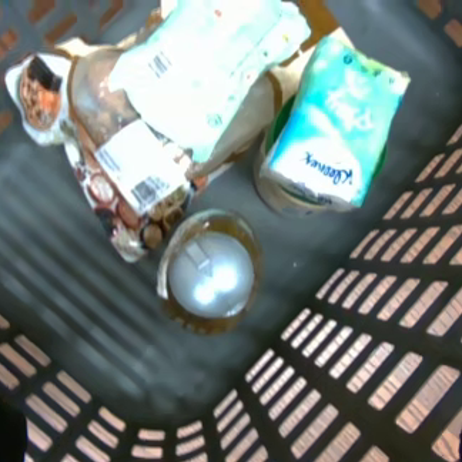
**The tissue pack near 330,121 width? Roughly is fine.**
5 cm

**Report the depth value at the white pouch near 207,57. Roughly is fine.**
28 cm

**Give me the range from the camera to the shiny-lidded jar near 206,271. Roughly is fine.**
16 cm

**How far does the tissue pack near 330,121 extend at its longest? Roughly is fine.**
8 cm

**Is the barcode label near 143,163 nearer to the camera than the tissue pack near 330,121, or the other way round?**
the tissue pack

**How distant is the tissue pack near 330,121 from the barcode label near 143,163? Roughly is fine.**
12 cm

